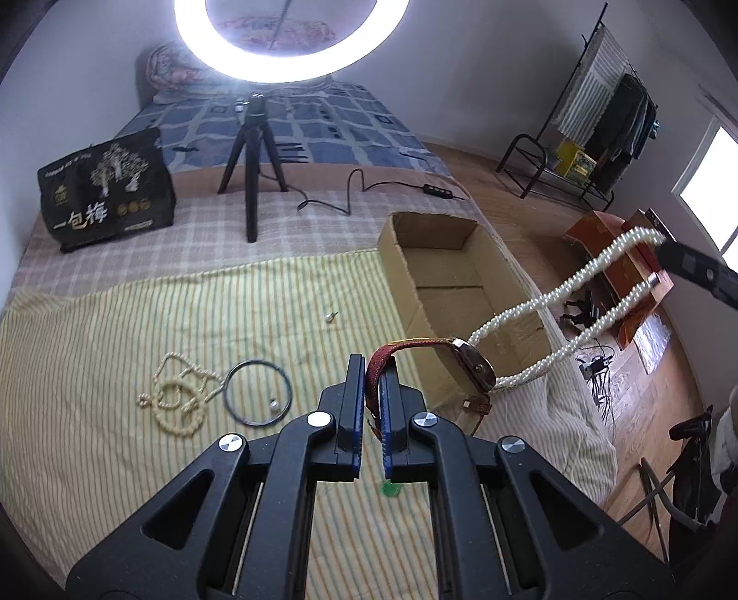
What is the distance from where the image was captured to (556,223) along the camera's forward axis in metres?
1.585

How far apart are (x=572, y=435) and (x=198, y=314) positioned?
1.723 feet

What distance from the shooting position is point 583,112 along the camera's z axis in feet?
4.016

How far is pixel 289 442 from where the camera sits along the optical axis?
68 millimetres

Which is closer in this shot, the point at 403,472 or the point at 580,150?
the point at 403,472

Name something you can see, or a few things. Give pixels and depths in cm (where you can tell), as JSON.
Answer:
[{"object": "dark bangle", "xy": [258, 393]}, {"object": "open cardboard box", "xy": [466, 282], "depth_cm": 41.6}, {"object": "watch", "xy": [466, 365], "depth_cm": 11.3}, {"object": "pearl necklace", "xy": [571, 285]}]

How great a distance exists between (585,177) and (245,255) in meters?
2.482

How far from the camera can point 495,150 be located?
6.188 ft

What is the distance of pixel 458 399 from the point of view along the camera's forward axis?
0.830 ft

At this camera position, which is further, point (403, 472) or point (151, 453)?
point (151, 453)

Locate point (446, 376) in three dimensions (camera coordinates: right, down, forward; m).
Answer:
(0.071, 0.080, 0.252)

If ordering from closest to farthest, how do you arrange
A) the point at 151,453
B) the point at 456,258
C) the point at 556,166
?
the point at 151,453 → the point at 456,258 → the point at 556,166

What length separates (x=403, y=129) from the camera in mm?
879

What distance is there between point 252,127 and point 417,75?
151.1 centimetres

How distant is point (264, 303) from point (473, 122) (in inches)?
78.07

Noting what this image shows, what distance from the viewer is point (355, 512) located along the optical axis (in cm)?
20.4

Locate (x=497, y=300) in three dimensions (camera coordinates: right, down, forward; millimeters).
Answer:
(191, 14, 396)

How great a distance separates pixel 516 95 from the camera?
1476 millimetres
